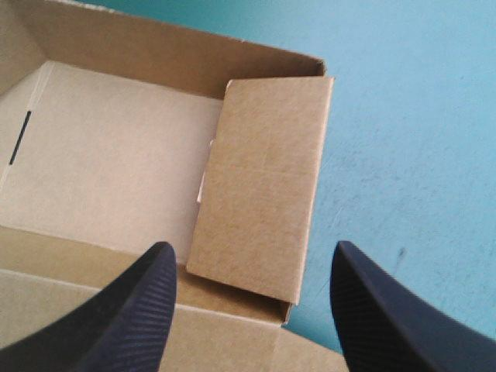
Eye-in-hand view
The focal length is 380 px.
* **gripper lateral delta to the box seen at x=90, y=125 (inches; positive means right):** -6.2
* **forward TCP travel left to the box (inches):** 10.6
